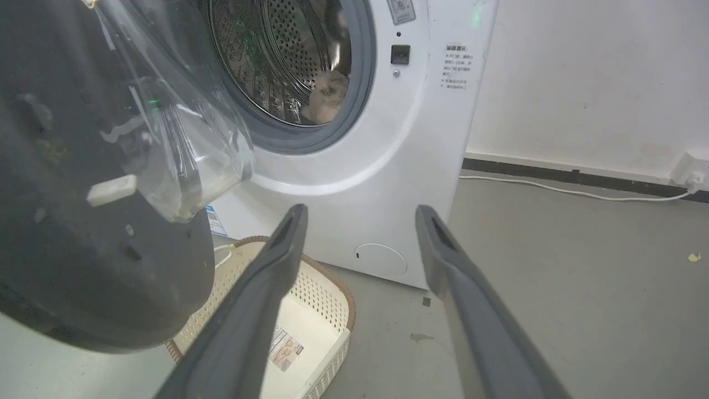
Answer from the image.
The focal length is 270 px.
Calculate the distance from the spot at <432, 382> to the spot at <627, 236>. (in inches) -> 26.4
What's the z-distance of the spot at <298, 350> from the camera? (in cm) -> 52.1
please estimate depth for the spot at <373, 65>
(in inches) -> 14.0
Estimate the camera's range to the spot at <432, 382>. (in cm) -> 47.4
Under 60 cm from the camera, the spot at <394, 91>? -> yes
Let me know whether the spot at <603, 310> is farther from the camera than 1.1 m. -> no
